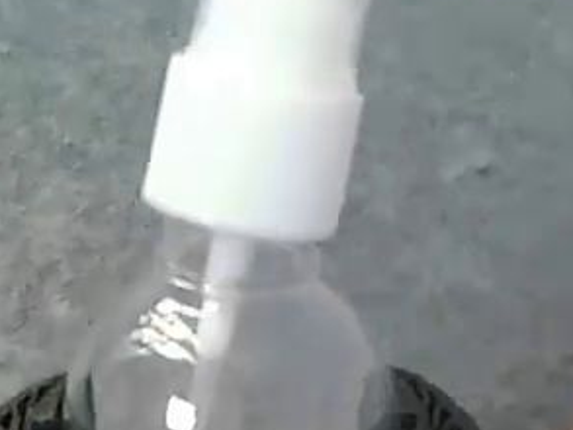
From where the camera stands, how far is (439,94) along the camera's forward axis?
0.41 m

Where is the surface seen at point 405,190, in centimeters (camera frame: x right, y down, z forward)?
(5.0, -1.0, 37.4)

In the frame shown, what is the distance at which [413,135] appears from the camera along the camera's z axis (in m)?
0.39

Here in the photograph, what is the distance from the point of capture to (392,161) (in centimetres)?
38.3

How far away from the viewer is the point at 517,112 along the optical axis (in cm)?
40.4

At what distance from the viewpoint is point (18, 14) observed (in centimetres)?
40.6

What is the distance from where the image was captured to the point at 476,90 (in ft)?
1.34

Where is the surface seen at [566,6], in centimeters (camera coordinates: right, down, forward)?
(13.7, -10.2, 44.0)

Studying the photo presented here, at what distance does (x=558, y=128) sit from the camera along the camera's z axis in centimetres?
40.0

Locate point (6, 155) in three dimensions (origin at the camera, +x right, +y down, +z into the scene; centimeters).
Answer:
(-11.5, -2.4, 35.9)

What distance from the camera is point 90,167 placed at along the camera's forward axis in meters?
0.36

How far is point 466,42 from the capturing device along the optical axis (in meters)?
0.42
